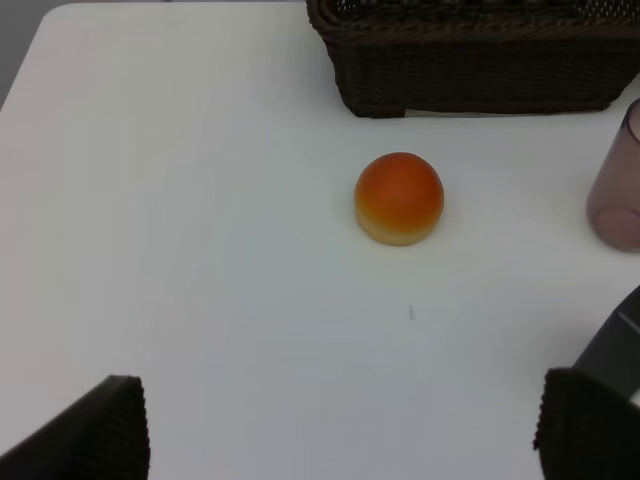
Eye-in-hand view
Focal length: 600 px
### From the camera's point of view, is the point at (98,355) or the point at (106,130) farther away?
The point at (106,130) is further.

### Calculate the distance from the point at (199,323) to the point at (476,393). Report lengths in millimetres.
The distance is about 188 millimetres.

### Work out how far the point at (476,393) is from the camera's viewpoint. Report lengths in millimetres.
389 millimetres.

